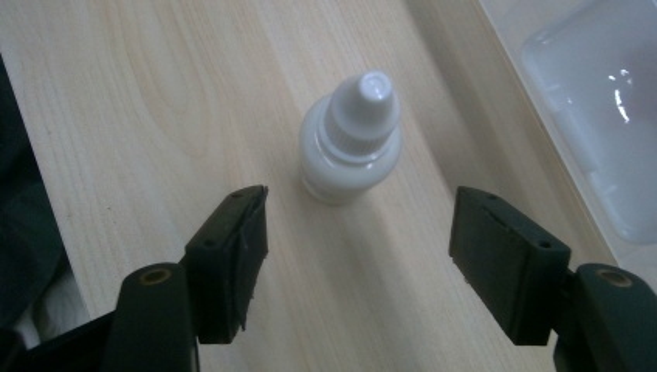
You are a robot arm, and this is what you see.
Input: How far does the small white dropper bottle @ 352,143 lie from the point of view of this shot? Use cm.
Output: 8.7
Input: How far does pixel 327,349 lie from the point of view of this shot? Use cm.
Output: 13.9
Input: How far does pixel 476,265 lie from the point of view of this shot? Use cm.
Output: 8.8
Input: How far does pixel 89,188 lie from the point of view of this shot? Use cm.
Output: 14.1
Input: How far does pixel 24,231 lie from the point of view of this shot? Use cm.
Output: 18.6
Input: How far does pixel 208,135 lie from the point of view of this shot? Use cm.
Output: 14.7
